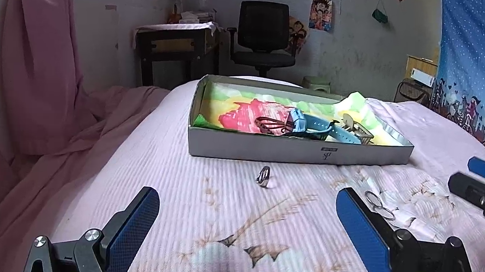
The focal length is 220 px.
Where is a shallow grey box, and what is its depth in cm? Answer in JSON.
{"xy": [205, 142], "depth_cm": 22.7}
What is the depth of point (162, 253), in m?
0.123
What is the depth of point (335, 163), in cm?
26.2
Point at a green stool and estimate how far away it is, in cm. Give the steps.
Position in the image: (317, 83)
Edges: (302, 80), (330, 86)
Size in the image = √((330 - 302)² + (86 - 80)²) = 29 px
Physical size ≈ 26.1 cm
Depth = focal length · physical size / size in the image = 220 · 26.1 / 29 = 198.0 cm
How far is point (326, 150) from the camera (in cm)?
24.8
